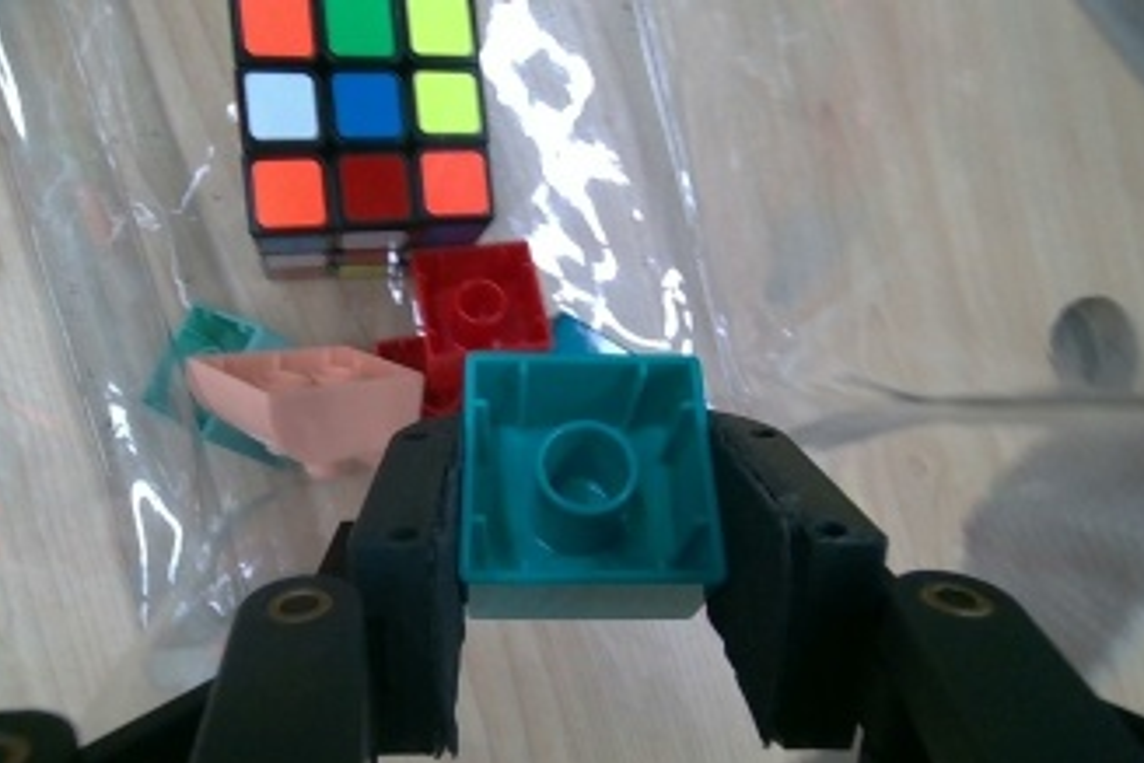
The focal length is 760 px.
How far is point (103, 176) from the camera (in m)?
0.21
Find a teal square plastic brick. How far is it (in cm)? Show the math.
Location: (585, 477)
Edges: (591, 351), (591, 617)
Size in the image = 617 − 351 = 266 px
Physical size ≈ 3.3 cm
Depth = focal length × physical size ÷ size in the image = 760 × 3.3 ÷ 266 = 9.4 cm
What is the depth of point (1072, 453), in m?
0.30
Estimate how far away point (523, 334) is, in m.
0.20
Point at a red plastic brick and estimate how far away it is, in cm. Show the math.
Location: (481, 306)
Edges: (393, 359), (533, 266)
Size in the image = √((533 − 393)² + (359 − 266)²) = 168 px
Physical size ≈ 4.5 cm
Depth = focal length × physical size ÷ size in the image = 760 × 4.5 ÷ 168 = 20.4 cm
